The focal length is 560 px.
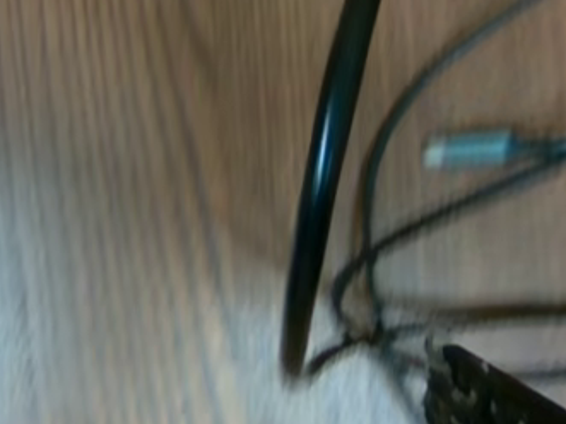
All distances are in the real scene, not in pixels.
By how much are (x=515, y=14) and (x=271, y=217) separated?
0.125m

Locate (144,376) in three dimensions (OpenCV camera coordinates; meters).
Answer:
(-0.055, 0.065, 0.217)

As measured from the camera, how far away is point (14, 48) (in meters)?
0.203

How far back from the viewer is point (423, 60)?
223 millimetres

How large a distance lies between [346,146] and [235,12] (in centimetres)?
6.8

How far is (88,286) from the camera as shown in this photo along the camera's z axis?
212 mm

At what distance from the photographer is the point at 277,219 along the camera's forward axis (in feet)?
0.720

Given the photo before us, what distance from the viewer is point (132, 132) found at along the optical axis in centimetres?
21.1

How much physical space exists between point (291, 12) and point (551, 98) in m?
0.107

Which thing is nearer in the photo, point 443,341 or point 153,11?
point 153,11

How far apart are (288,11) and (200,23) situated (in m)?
0.034

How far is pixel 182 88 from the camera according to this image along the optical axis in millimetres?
212

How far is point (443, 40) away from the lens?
223mm

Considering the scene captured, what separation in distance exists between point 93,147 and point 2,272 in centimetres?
6.1

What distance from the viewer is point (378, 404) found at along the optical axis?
0.747ft

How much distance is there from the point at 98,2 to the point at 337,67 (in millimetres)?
97

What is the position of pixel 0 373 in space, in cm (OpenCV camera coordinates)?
(-11.1, 6.4, 21.0)

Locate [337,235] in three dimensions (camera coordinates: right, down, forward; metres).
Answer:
(0.020, 0.009, 0.222)

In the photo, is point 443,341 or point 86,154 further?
point 443,341

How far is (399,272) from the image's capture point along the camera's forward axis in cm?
22.6
